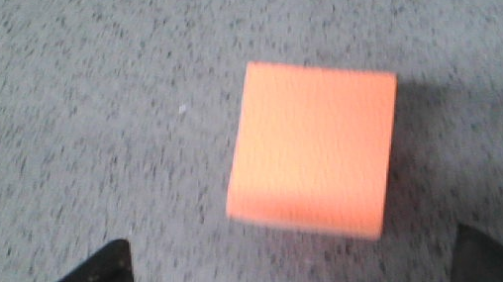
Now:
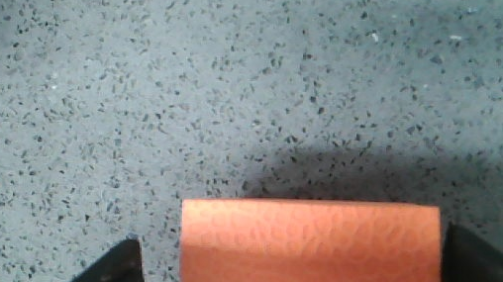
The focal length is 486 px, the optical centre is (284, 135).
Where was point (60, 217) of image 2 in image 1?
out of view
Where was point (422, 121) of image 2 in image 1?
[64, 39]
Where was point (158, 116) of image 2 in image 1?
out of view
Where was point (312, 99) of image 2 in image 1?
[5, 24]
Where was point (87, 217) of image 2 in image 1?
out of view
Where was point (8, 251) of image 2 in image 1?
out of view
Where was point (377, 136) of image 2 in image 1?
[37, 47]
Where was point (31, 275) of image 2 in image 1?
out of view
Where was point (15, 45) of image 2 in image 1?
out of view
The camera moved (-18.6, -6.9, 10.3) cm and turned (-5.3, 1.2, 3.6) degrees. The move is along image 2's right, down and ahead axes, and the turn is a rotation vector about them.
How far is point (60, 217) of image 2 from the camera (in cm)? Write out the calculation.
In image 1: out of view, so can't triangulate
Depth ~ 18.2 cm
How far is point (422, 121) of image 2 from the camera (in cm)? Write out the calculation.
In image 1: (64, 39)
Lens distortion: small
Without the rotation = (64, 39) rotated by (5.3, -1.2, -3.6) degrees = (39, 5)
Parallax in x = 39 - 422 = -383 px
Pixels from centre = 39 - 284 = -245 px
Depth = (focal length * move right - pixels from centre * move ahead) / parallax = (486 * (-18.6) - (-245) * 10.3) / (-383) = (-9039.6 - (-2523.5)) / (-383) = -6516.1 / (-383) = 17.0 cm
